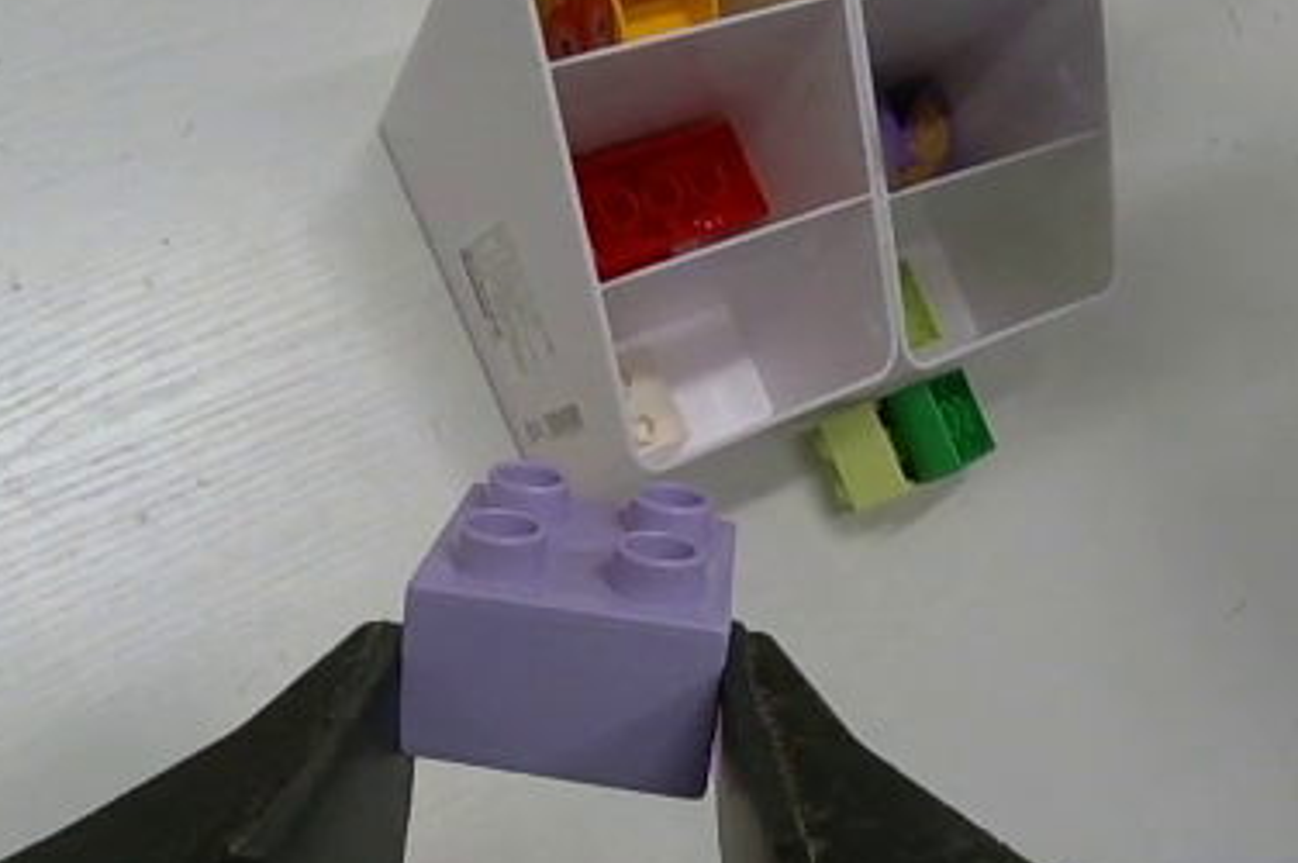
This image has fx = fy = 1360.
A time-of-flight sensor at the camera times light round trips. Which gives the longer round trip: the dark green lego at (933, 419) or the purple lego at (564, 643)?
The dark green lego
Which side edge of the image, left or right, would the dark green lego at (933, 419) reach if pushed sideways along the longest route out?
Left
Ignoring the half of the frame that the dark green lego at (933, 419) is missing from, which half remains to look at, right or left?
Right
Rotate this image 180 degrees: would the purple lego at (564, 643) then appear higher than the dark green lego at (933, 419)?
Yes
